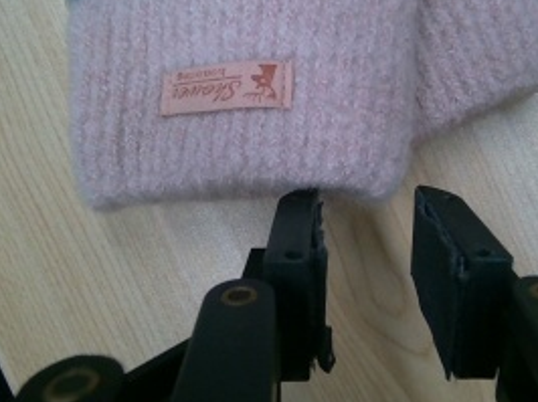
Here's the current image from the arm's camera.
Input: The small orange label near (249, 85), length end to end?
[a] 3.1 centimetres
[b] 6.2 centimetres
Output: a
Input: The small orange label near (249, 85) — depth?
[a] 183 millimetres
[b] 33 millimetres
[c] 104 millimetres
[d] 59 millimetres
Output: c
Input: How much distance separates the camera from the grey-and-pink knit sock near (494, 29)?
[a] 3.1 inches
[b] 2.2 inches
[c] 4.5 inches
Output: c
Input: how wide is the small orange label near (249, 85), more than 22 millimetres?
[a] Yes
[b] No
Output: b
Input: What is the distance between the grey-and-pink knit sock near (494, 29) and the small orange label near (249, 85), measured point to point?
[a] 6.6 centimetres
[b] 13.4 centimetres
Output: a
